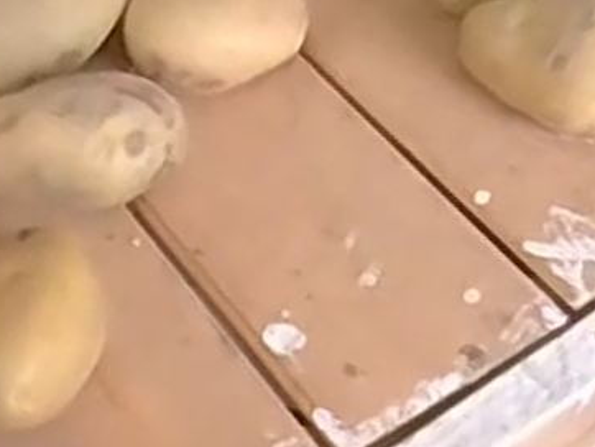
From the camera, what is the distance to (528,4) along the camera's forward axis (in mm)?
502

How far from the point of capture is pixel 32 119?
44.7 centimetres

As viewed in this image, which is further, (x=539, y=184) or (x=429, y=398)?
(x=539, y=184)

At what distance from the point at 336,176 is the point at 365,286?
50mm

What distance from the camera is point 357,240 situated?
48.4cm

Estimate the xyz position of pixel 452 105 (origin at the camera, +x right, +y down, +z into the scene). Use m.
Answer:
(0.060, -0.046, 0.525)

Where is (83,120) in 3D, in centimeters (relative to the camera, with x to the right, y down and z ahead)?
(-7.4, -3.6, 45.0)

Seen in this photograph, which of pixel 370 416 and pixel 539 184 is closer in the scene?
pixel 370 416

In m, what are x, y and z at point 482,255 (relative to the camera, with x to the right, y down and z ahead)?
(0.066, 0.012, 0.483)

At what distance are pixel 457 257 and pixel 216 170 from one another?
0.094 metres

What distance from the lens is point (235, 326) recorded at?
0.458 metres

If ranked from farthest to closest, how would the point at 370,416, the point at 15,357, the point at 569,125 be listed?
the point at 569,125
the point at 370,416
the point at 15,357

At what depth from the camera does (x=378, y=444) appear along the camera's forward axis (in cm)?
43.6

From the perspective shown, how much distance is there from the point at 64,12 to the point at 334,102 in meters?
0.112

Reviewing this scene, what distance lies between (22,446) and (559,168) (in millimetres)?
227

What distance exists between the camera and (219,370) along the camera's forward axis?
0.450m

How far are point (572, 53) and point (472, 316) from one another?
102 millimetres

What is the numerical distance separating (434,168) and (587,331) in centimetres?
8.5

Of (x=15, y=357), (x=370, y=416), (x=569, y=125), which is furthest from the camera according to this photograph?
(x=569, y=125)

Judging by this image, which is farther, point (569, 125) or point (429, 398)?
point (569, 125)

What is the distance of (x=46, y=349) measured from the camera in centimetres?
40.3

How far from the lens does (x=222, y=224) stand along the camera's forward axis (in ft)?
1.582

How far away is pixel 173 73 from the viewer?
50.0 centimetres
